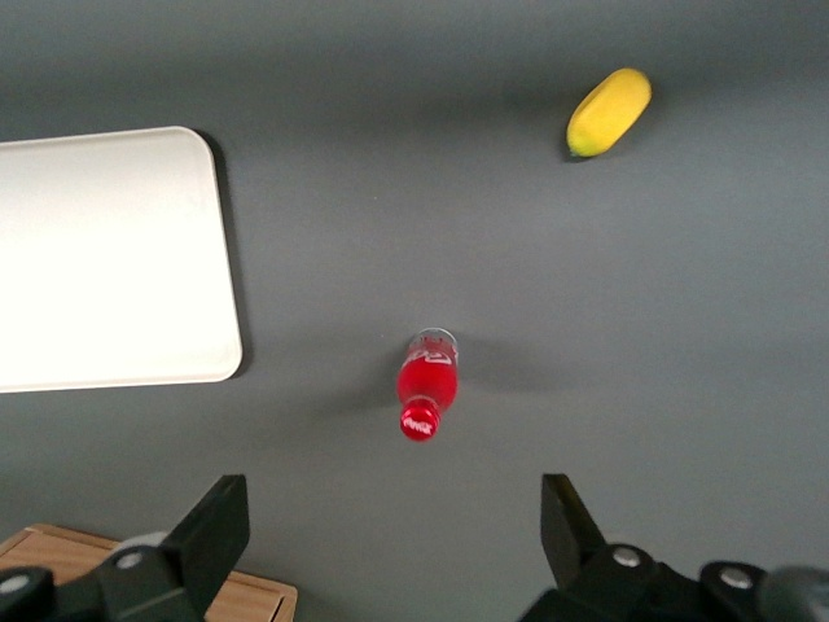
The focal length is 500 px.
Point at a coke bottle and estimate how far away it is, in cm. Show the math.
Location: (428, 381)
Opposite edges: (398, 385), (456, 385)
Size in pixels = 456 - 398 = 58 px
True size ≈ 4.7 cm
Depth = focal length * true size / size in pixels = 500 * 4.7 / 58 = 40.5 cm
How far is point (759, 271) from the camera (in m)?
0.499
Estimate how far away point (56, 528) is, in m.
0.603
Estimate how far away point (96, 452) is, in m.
0.581
